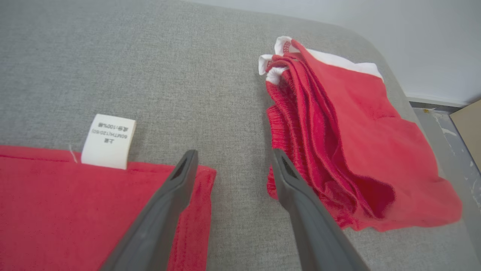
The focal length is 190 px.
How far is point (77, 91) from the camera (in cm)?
14.1
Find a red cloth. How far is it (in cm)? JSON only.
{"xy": [358, 151], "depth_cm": 10.6}
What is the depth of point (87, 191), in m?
0.111
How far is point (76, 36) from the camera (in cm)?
16.5
